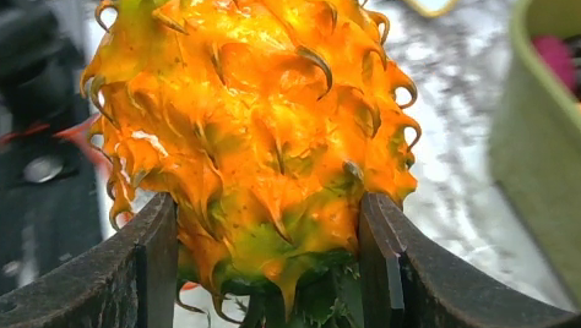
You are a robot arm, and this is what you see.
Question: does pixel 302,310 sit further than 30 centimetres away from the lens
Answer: Nope.

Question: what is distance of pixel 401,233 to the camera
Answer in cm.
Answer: 11 centimetres from the camera.

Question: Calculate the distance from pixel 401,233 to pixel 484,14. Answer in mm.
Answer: I get 597 millimetres.

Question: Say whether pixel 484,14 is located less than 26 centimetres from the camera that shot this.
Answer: Nope.

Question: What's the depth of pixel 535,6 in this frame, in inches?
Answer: Approximately 16 inches.

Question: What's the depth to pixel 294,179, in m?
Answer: Roughly 0.13 metres from the viewpoint.

